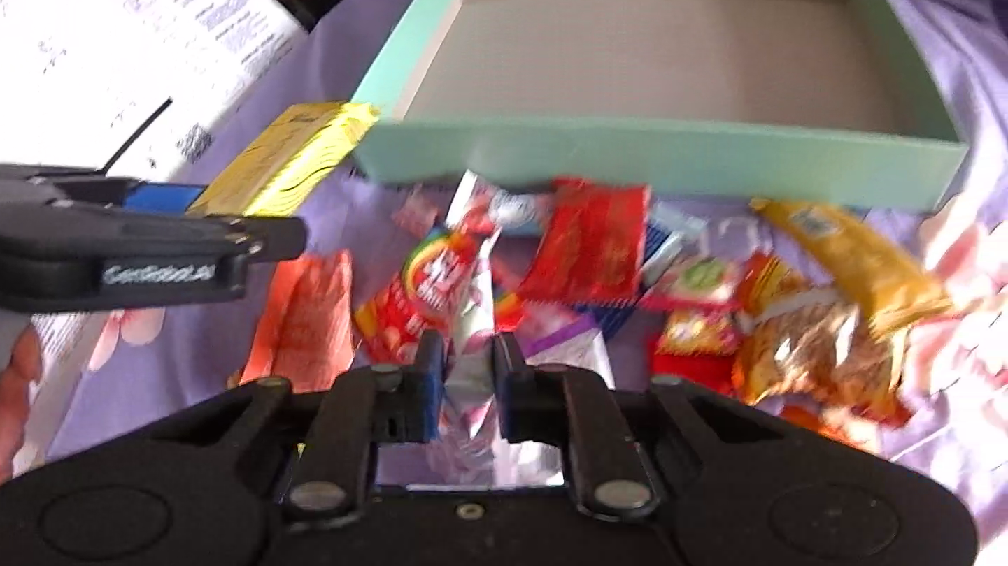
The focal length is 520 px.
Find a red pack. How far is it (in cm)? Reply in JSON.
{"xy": [597, 240], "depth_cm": 25.1}
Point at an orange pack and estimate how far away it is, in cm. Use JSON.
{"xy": [309, 307], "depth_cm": 26.5}
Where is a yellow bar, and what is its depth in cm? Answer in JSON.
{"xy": [860, 260], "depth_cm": 17.6}
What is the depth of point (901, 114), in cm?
25.8
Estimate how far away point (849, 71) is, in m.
0.300
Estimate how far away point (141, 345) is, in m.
0.329
